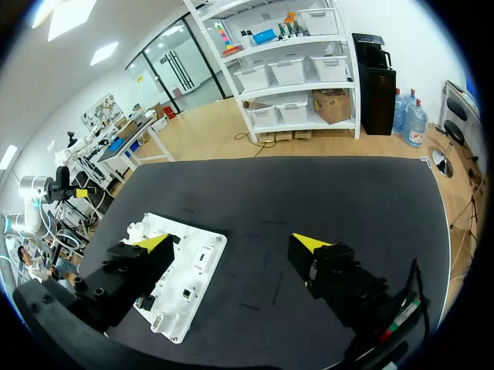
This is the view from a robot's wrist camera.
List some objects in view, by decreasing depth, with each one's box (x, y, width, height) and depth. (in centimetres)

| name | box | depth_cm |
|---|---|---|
| cardboard box | [151, 103, 13, 16] | 327.7 |
| cardboard box | [276, 131, 17, 10] | 154.4 |
| cardboard box | [117, 121, 21, 19] | 154.3 |
| white storage bin | [248, 96, 31, 31] | 149.0 |
| cardboard box | [295, 130, 17, 9] | 144.4 |
| white metal shelf | [253, 113, 103, 20] | 131.7 |
| white storage bin | [276, 93, 32, 32] | 130.2 |
| white storage bin | [234, 61, 37, 30] | 120.2 |
| cardboard box | [313, 89, 37, 35] | 108.0 |
| white metal shelf | [239, 73, 116, 27] | 101.6 |
| white storage bin | [269, 54, 37, 32] | 101.3 |
| white storage bin | [310, 56, 37, 26] | 84.1 |
| white plastic panel | [124, 213, 103, 131] | 24.7 |

